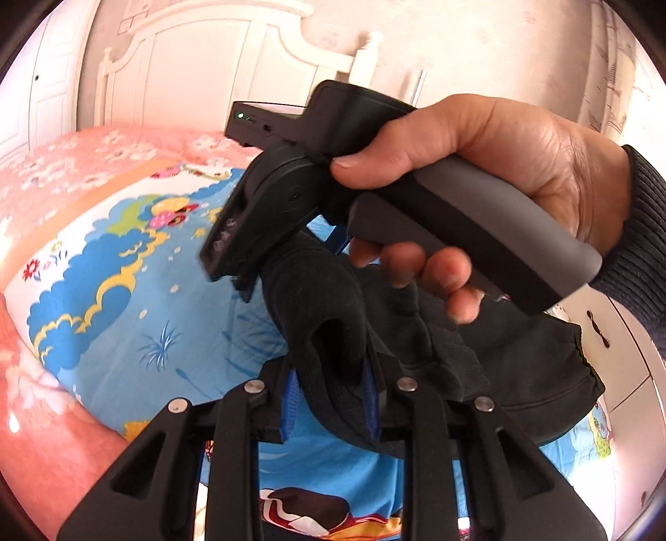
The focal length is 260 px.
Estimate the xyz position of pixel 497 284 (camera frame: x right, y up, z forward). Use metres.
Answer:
(0.064, -0.004, 0.085)

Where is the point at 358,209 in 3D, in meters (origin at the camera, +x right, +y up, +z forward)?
(0.012, 0.031, 0.116)

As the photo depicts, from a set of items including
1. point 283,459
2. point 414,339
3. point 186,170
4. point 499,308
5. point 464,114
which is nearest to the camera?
point 464,114

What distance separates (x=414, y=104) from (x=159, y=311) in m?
0.918

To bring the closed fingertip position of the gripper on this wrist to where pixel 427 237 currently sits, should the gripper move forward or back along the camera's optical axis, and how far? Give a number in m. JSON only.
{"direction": "back", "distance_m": 0.031}

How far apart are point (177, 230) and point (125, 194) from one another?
7.85 inches

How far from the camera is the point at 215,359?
0.211 metres

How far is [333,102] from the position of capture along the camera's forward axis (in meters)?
0.076

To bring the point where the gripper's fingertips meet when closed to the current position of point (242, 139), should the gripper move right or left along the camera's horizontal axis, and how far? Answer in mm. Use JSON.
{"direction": "left", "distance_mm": 54}

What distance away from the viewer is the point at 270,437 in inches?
2.63

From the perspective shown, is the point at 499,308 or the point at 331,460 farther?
the point at 499,308

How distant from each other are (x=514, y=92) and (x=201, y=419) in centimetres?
120.7

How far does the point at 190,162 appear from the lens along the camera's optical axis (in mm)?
589

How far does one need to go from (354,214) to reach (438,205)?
0.041m

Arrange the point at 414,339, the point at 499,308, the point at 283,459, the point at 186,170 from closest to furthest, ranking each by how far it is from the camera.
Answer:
the point at 283,459
the point at 414,339
the point at 499,308
the point at 186,170

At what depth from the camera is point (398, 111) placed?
0.079m

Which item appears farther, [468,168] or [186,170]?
[186,170]

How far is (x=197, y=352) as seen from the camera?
0.210m

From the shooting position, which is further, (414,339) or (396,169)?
(414,339)

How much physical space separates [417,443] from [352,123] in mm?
101

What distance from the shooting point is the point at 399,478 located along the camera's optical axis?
159 mm

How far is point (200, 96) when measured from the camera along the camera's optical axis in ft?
2.546

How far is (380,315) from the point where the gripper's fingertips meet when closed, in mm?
152

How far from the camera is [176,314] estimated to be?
0.765 ft

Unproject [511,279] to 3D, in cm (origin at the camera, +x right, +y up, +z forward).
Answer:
(6.7, -0.2, 8.0)

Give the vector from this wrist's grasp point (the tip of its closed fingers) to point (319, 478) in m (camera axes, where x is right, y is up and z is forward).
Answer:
(-0.009, -0.118, 0.017)

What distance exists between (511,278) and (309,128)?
9.6 cm
